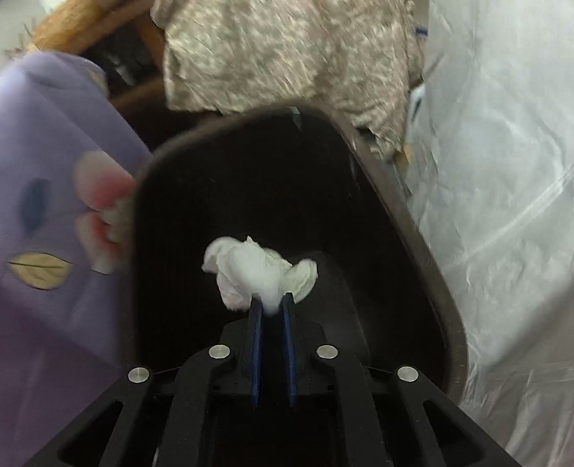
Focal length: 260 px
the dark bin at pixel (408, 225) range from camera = 5.8 in
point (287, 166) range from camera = 11.1 in
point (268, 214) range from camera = 13.8 in
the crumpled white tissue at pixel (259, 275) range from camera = 5.1 in
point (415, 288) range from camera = 5.6 in
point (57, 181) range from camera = 6.0 in
